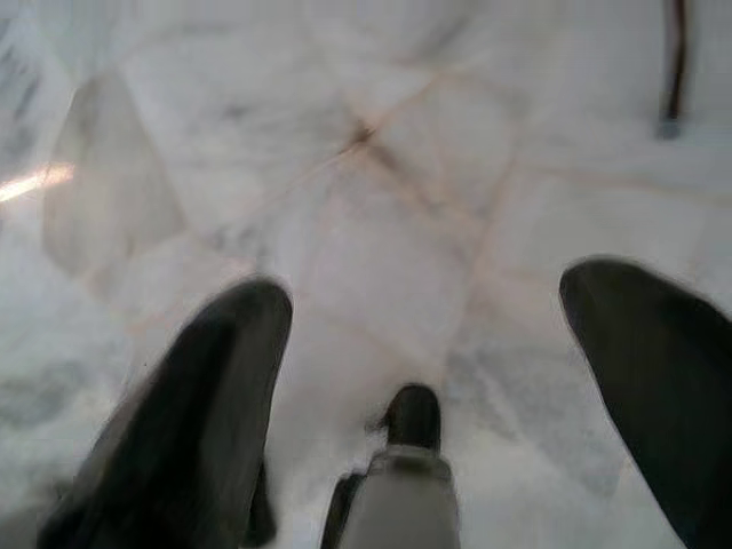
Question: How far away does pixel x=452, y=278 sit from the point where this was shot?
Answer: It's 63.5 centimetres away.

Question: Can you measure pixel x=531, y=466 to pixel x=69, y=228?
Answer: About 79.5 centimetres.

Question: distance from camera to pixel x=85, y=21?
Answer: It's about 84.7 centimetres away.

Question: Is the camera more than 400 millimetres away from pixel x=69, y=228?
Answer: Yep

